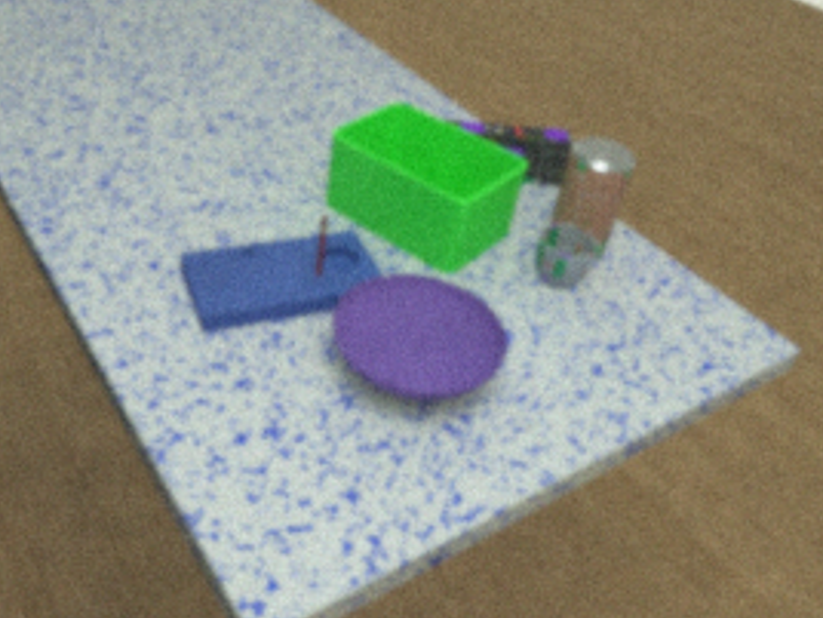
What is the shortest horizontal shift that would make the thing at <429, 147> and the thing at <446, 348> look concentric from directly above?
9 inches
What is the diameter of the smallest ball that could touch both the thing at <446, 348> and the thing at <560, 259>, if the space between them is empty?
4 inches
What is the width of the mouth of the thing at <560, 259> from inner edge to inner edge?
2 inches
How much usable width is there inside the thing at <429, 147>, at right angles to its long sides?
5 inches
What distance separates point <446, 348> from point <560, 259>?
6 inches
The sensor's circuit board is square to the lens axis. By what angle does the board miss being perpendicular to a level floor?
39 degrees
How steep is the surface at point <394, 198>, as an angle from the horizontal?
90 degrees
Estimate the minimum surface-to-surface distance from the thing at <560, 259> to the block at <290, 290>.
6 inches
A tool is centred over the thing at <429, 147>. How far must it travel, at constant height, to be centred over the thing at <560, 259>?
7 inches
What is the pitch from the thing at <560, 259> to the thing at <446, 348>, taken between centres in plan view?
8 inches
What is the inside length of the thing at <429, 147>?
7 inches
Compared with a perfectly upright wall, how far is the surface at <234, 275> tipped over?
89 degrees
